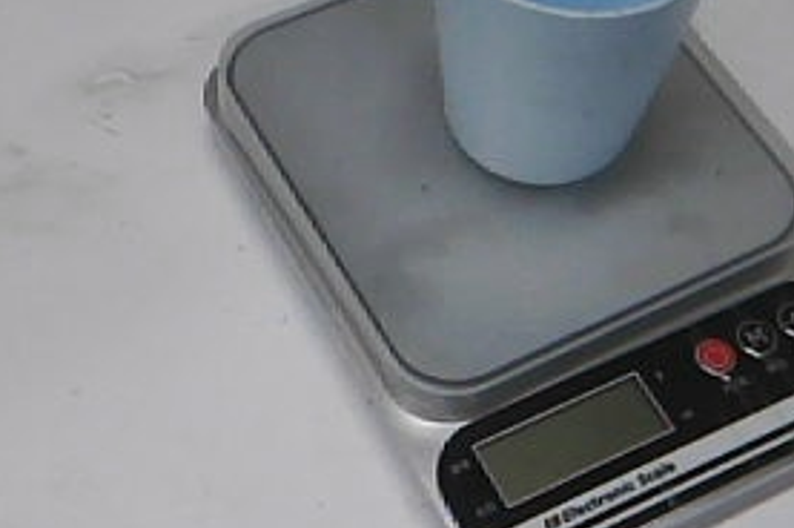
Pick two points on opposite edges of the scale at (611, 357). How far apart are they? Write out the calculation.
Actual span: about 14.6 cm
Edge pixels: (352, 349), (763, 120)
Span in the image = sqrt((763 - 352)^2 + (349 - 120)^2) = 470 px
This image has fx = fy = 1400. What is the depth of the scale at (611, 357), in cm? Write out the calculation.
Depth = focal length * actual span / span in the image = 1400 * 14.6 / 470 = 43.5 cm
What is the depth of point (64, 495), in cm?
40.1
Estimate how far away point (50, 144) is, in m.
0.460
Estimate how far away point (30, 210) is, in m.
0.447
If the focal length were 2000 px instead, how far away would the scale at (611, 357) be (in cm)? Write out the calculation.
Depth = focal length * actual span / span in the image = 2000 * 14.6 / 470 = 62.1 cm
